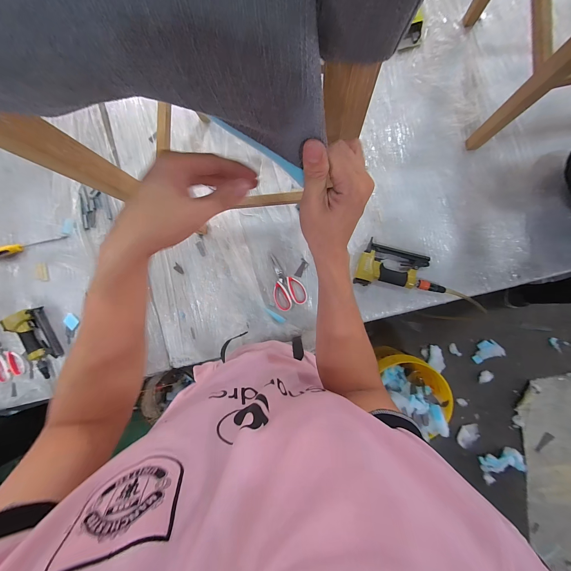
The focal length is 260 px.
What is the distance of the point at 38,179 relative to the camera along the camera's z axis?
0.876 meters

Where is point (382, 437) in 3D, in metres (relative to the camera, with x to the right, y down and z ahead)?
(0.093, 0.145, 0.245)

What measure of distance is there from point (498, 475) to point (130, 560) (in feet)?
5.954

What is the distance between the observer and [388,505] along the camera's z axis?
184mm

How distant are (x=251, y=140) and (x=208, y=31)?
92 mm

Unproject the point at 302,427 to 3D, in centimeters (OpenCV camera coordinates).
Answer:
(1.7, 14.1, 25.4)

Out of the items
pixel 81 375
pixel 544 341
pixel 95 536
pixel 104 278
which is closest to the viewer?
pixel 95 536

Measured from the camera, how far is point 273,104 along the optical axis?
0.627ft

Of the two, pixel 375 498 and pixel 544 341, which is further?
pixel 544 341

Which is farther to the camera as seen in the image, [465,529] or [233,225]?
[233,225]

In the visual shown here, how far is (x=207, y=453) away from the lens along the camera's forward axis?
0.744 ft

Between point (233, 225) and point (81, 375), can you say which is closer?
point (81, 375)

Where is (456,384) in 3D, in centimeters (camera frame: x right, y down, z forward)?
(89.2, 51.6, 134.4)

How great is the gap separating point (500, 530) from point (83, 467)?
1.177 feet

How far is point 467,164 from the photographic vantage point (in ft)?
2.464

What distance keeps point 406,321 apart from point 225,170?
1303 millimetres

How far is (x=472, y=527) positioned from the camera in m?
0.174

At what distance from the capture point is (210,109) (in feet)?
0.648

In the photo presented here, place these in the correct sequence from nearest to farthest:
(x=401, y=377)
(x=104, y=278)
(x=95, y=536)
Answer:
(x=95, y=536) < (x=104, y=278) < (x=401, y=377)

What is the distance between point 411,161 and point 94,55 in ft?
2.677

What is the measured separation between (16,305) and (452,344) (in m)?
1.857

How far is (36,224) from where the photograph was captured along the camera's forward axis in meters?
0.886

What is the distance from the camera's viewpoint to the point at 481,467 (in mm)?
1309
